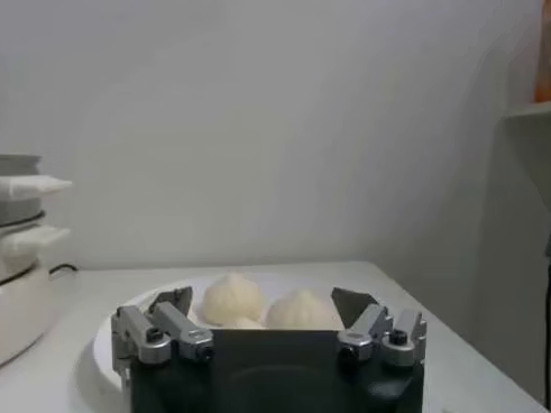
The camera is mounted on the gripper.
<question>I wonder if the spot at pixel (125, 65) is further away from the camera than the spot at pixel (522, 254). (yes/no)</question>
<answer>no</answer>
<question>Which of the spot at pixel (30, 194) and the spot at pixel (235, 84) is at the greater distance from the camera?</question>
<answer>the spot at pixel (235, 84)</answer>
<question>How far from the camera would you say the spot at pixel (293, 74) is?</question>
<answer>around 68.4 centimetres</answer>
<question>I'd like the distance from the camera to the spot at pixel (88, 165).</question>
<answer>around 66.5 centimetres</answer>
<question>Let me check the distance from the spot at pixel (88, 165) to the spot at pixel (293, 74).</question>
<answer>around 42.0 centimetres</answer>
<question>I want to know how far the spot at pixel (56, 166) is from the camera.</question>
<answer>around 65.8 centimetres</answer>
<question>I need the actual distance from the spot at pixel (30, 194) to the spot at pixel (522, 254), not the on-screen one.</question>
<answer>around 89.5 centimetres</answer>
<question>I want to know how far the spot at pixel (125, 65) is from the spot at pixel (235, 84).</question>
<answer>around 20.4 centimetres</answer>
